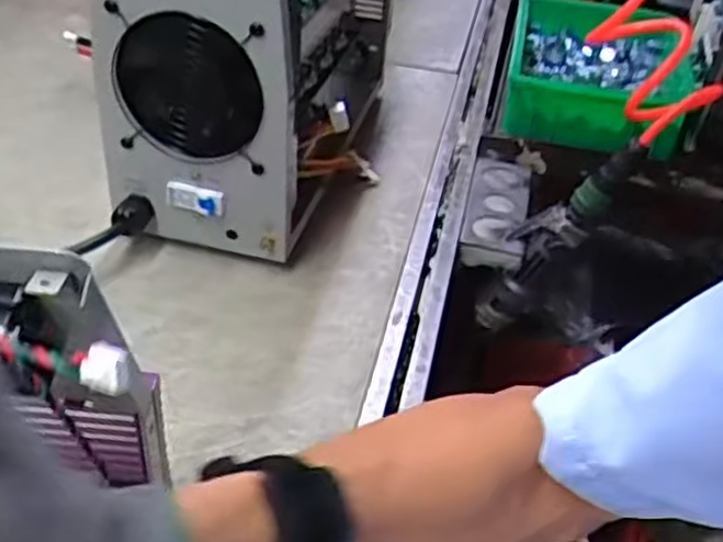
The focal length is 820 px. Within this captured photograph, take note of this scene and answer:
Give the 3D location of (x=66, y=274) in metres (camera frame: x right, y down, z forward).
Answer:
(-0.099, 0.001, 0.272)

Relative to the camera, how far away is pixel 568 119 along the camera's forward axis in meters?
0.829

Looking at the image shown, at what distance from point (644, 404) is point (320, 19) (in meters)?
0.530

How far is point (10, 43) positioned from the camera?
1.025 metres

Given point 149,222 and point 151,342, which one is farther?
point 149,222

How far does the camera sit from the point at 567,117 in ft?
2.715

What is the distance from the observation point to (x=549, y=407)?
38.0 centimetres

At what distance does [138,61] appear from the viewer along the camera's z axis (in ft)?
1.902

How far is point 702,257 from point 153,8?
2.596 ft

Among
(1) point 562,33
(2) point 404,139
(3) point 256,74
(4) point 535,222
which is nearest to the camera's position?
(3) point 256,74

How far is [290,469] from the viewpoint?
30.6cm

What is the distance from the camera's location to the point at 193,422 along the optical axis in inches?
20.89

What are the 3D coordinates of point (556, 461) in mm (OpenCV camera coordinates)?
(87, 85, 370)

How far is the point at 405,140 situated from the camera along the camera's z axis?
859 millimetres

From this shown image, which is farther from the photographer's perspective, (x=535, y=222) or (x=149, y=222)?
(x=535, y=222)

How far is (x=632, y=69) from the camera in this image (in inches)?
37.87

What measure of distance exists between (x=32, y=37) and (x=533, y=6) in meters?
0.620

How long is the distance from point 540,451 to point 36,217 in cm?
51.5

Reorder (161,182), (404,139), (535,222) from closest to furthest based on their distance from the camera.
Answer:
(161,182)
(535,222)
(404,139)

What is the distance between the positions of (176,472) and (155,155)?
0.810 ft

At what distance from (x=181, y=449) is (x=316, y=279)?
0.651 feet

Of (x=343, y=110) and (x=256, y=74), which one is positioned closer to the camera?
(x=256, y=74)

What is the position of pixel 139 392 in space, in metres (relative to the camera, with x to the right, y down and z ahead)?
(-0.093, 0.051, 0.342)
